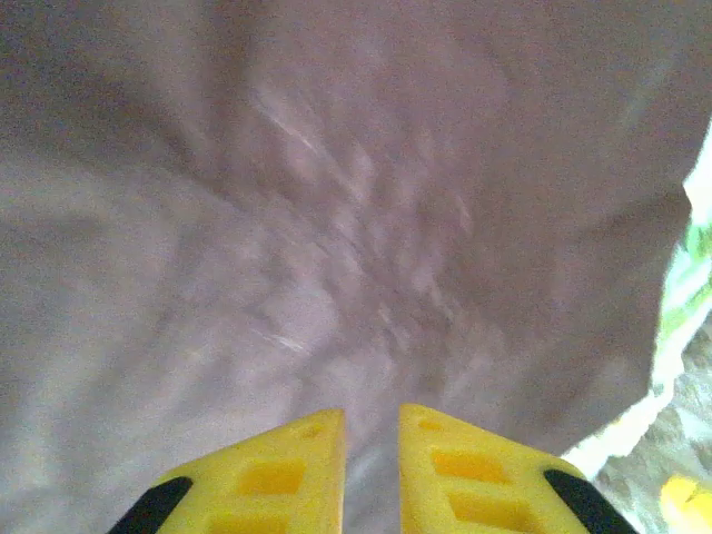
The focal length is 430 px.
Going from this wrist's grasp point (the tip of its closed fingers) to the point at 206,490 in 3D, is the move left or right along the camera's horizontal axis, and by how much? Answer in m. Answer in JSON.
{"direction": "left", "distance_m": 0.024}

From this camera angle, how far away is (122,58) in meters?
0.105

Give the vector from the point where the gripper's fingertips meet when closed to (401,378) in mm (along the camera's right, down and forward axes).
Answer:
(21, 26, 141)

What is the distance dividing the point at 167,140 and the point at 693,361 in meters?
0.835

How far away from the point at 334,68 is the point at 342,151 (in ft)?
0.090

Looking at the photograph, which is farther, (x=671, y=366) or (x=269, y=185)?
(x=671, y=366)

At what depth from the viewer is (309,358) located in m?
0.187

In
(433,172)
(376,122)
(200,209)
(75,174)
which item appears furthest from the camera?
(433,172)

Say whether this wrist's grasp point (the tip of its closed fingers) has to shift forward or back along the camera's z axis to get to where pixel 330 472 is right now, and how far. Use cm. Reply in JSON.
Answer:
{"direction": "back", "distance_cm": 2.6}

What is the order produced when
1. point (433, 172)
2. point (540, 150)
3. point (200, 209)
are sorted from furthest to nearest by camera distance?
point (540, 150), point (433, 172), point (200, 209)

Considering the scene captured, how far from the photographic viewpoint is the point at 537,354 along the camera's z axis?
33.1 cm

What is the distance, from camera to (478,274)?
0.236m

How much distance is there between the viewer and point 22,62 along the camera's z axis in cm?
9.5

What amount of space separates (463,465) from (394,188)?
121mm

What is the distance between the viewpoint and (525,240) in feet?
0.823

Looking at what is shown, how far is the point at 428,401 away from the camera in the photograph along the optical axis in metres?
0.264

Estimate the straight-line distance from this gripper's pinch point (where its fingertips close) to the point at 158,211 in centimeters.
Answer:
8.4

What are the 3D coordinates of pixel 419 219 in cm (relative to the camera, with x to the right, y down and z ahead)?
(2.6, -2.1, 19.1)

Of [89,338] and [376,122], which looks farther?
[376,122]

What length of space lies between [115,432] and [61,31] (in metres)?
0.122

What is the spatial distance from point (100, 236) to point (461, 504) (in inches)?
4.41

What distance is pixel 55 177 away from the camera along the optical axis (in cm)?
10.7

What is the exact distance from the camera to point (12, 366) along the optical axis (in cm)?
11.9

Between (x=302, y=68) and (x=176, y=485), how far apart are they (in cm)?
11.6

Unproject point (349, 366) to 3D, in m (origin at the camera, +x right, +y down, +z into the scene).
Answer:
(-0.005, 0.047, 0.206)

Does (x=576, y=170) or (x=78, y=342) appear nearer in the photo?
(x=78, y=342)

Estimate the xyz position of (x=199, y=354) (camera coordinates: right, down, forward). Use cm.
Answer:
(-5.7, 3.1, 15.4)
